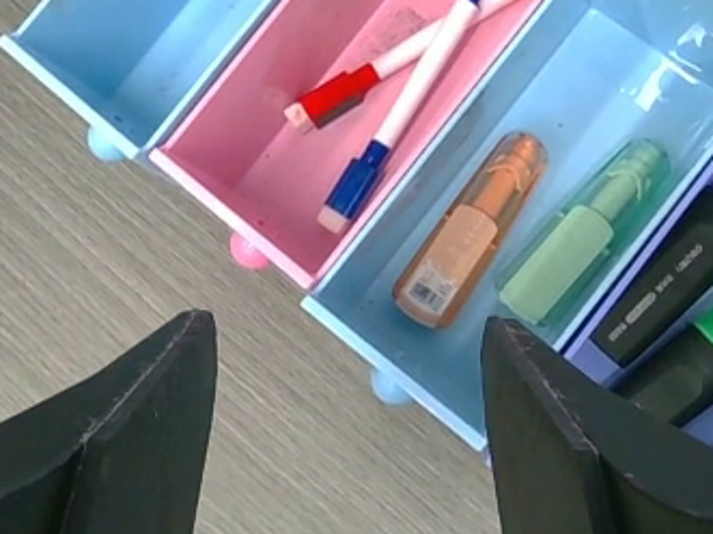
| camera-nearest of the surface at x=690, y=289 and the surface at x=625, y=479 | surface at x=625, y=479 |
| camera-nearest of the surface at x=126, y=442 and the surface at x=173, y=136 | surface at x=126, y=442 |
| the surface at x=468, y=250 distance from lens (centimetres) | 32.6 |
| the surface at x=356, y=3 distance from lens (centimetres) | 33.6 |
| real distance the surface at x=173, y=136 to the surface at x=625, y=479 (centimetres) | 24.2 |
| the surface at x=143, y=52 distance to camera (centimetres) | 36.9 |
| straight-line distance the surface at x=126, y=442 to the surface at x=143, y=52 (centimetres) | 30.5 |
